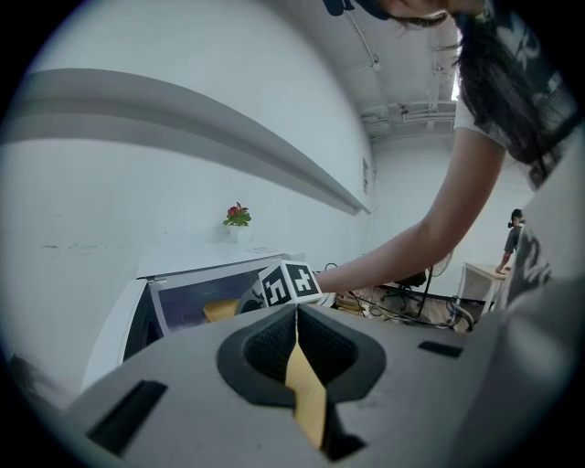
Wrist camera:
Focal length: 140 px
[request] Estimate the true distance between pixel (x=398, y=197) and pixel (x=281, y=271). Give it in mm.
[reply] Around 2841 mm
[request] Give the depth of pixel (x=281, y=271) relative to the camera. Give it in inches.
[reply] Around 7.5 in
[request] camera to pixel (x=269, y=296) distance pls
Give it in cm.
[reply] Around 19.7 cm
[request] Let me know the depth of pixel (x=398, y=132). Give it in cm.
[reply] Around 189.3 cm
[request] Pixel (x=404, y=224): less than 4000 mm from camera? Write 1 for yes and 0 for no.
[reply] 1
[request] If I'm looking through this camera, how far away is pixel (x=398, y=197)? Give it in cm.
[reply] Around 213.1 cm
